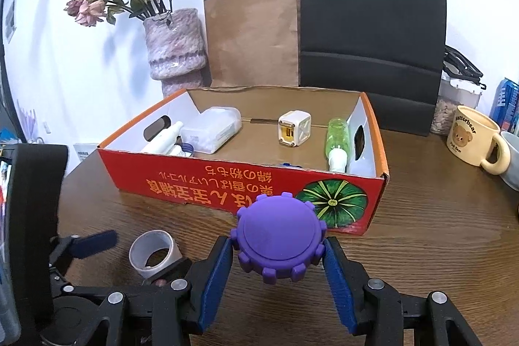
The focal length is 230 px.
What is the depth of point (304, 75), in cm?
35.1
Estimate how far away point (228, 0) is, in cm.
33.3
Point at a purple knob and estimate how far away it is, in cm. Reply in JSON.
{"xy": [278, 235], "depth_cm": 11.4}
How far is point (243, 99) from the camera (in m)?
0.37
